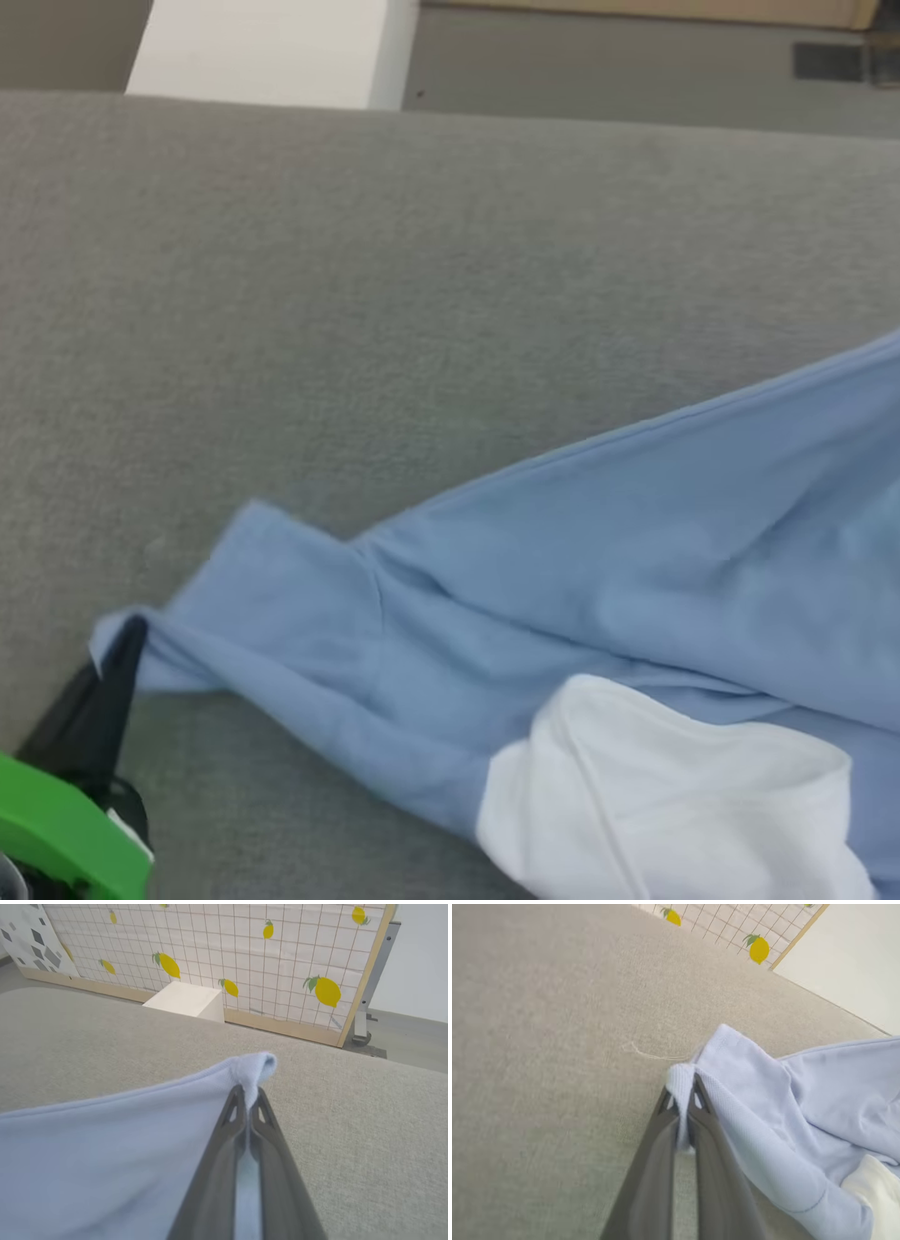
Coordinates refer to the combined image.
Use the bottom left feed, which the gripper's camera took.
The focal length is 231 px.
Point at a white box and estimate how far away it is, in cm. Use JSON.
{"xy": [184, 999], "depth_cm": 82.5}
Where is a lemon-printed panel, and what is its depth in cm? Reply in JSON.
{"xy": [267, 960], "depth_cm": 71.8}
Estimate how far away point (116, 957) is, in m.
0.950
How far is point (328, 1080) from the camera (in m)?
0.264
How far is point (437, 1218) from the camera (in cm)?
16.5
